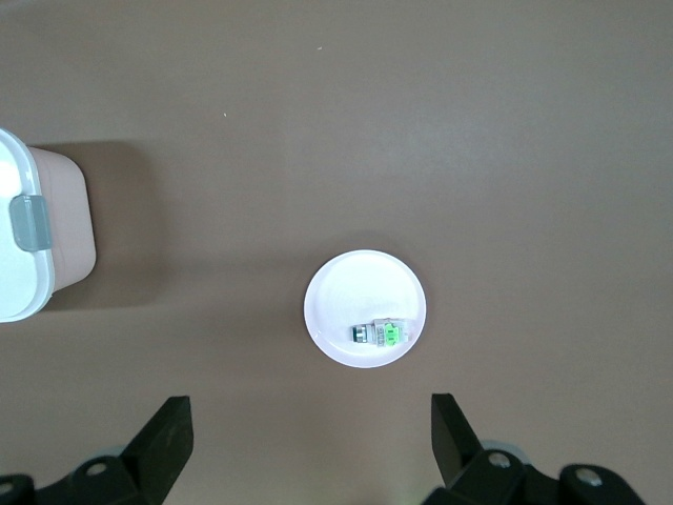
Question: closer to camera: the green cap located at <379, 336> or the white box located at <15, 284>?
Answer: the white box

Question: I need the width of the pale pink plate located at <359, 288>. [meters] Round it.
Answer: approx. 0.19 m

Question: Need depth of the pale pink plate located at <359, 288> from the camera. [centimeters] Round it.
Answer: approx. 62 cm

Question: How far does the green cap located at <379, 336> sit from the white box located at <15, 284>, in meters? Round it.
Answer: approx. 0.48 m

